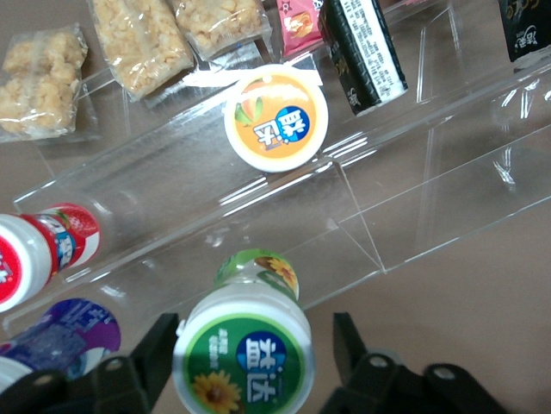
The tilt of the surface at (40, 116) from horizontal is 5°.
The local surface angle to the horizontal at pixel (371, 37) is 5°.
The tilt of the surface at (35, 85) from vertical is 62°.
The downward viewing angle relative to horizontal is 82°.
